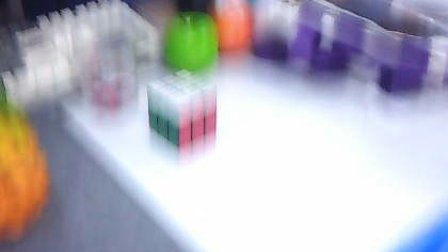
Prompt: If I'm looking through this camera, how far away is the cube seen at <181, 101>?
A) 1014 mm B) 514 mm
Response: B) 514 mm

Prompt: What width must the gripper clear to close on the cube seen at <181, 101>?
A) 132 mm B) 77 mm
Response: B) 77 mm

